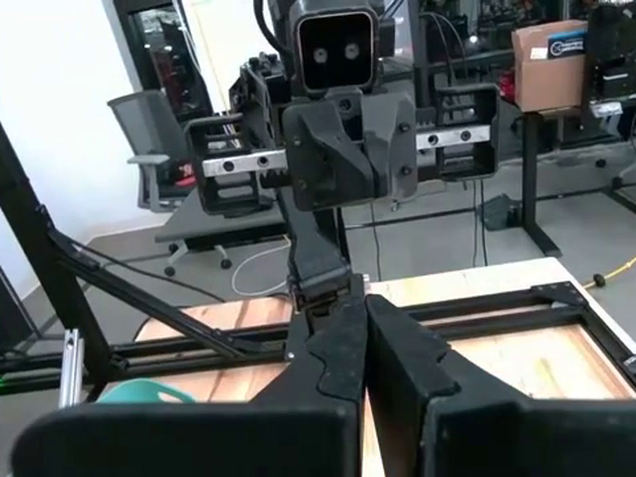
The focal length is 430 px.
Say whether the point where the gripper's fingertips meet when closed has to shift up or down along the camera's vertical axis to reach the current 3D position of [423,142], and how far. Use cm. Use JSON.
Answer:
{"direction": "up", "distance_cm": 7.7}

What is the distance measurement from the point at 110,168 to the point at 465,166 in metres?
3.530

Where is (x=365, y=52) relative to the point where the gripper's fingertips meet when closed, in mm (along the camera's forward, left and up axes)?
(146, -15, 130)

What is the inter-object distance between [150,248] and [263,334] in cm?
282.7

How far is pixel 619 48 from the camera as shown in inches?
69.86

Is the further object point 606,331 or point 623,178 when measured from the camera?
point 623,178

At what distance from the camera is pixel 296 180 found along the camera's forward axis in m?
0.243

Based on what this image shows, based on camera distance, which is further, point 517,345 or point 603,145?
point 603,145

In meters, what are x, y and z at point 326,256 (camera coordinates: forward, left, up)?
(0.592, -0.012, -0.024)

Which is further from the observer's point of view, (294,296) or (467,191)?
(467,191)

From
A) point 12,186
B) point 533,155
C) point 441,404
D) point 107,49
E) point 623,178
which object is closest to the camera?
point 441,404

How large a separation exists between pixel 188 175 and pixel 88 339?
2.383m

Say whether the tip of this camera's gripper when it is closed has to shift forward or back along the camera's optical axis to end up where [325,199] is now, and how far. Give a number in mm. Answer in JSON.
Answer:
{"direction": "forward", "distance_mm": 126}

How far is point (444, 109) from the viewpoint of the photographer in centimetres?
26.1

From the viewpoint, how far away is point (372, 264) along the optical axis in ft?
8.057

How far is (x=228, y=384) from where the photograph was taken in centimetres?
63.3

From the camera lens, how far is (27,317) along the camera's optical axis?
245.1cm

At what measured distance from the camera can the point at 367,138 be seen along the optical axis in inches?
8.61

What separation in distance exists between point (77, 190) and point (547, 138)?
3.619 m

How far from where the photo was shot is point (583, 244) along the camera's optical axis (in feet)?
7.577

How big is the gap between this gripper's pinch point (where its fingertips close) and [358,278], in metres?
0.651

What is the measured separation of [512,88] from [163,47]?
2634mm

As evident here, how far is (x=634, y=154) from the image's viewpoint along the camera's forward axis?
10.430 feet

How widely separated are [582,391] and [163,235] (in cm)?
91.9

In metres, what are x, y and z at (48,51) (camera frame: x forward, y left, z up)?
(2.922, 1.832, 1.275)

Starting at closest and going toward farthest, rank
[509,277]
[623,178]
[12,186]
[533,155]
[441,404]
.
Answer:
[441,404]
[12,186]
[509,277]
[533,155]
[623,178]

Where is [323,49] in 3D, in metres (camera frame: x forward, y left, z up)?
(0.251, -0.004, 0.111)
